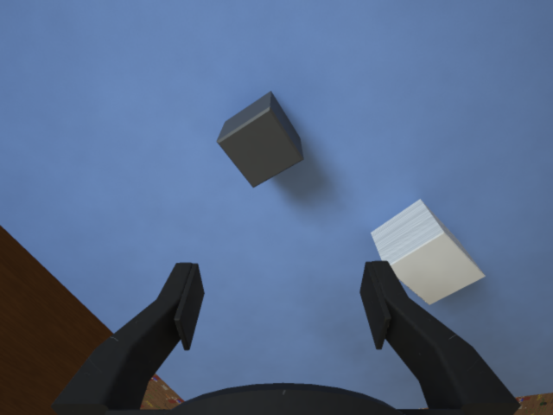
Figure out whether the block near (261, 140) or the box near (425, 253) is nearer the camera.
the block
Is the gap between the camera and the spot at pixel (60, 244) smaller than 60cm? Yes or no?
yes
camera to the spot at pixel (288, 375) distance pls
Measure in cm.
37.9cm
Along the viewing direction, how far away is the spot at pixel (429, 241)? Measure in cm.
19.8cm
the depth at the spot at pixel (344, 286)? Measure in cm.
28.3cm
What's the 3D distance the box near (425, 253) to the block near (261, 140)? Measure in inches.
5.4in
